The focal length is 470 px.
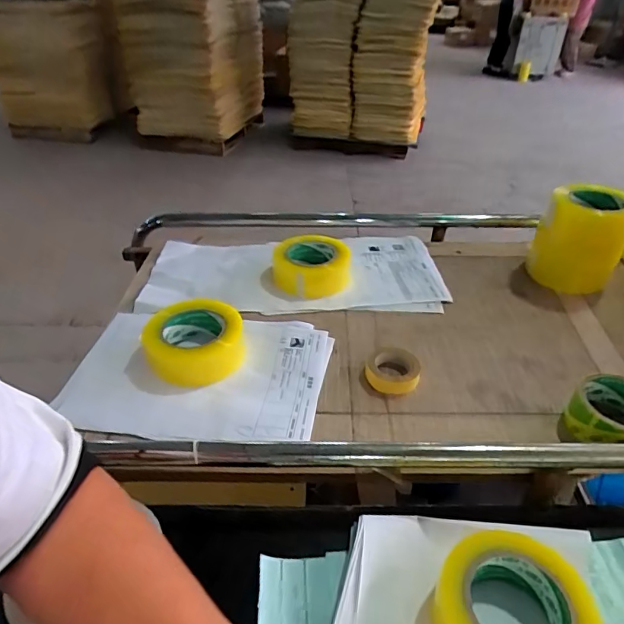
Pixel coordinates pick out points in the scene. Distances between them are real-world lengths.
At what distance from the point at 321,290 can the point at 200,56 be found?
1787mm

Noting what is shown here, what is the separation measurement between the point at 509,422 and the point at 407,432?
0.413ft

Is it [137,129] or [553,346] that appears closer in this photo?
[553,346]

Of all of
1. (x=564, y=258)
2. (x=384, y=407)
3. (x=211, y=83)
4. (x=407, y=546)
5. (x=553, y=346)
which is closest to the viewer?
(x=407, y=546)

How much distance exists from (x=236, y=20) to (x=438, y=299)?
188.2 centimetres

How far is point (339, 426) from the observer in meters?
0.57

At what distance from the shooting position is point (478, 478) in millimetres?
533

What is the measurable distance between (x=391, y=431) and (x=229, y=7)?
1.95 meters

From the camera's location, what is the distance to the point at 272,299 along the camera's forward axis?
76.7cm

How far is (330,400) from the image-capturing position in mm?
596

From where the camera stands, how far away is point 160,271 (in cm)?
79.3

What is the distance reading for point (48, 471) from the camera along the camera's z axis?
0.32m

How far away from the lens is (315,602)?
42.8cm

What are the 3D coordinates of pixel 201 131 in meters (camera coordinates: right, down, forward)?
(-0.615, -1.000, 2.661)

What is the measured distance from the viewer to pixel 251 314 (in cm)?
71.8

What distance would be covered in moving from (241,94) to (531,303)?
231.9cm

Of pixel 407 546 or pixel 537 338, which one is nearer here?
pixel 407 546

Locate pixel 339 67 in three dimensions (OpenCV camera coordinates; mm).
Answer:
(142, -1262, 2489)

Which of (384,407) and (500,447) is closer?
(500,447)

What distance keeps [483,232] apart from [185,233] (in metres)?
0.57

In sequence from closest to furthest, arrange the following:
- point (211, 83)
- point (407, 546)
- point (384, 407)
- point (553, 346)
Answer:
point (407, 546)
point (384, 407)
point (553, 346)
point (211, 83)

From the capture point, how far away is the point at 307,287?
75.9cm

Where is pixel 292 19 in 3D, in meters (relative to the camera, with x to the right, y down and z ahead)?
(-0.084, -1.227, 2.033)
